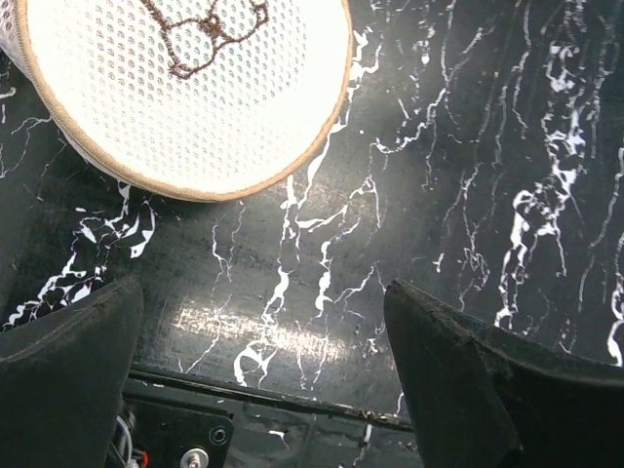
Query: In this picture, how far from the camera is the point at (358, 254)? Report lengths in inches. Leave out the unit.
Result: 13
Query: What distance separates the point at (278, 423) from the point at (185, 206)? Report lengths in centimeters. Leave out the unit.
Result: 18
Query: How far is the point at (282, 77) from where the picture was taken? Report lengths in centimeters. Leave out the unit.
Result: 21
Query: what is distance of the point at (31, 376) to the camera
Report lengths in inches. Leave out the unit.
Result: 3
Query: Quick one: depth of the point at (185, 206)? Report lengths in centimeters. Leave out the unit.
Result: 28
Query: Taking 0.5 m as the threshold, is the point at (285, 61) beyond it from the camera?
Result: no
